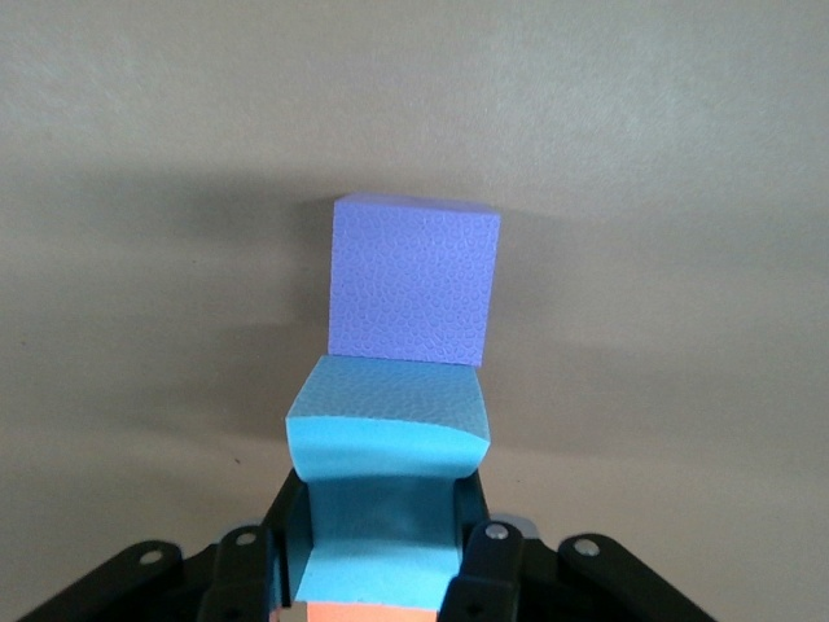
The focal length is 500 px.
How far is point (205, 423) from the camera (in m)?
0.27
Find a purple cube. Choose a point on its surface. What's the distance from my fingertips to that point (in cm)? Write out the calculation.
Where the fingertips would meet: pixel (384, 495), depth ≈ 16.4 cm
Purple cube: pixel (415, 275), depth ≈ 18.0 cm
Ahead = object depth − fingertip depth = 18.0 − 16.4 = 1.6 cm
Right of the fingertips ≈ 1.0 cm
Down from the fingertips ≈ -7.3 cm
Total distance = √(ahead² + right² + down²) = √(1.6² + 1.0² + (-7.3)²) = 7.5 cm
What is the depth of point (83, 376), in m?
0.26
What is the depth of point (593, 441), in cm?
26.5
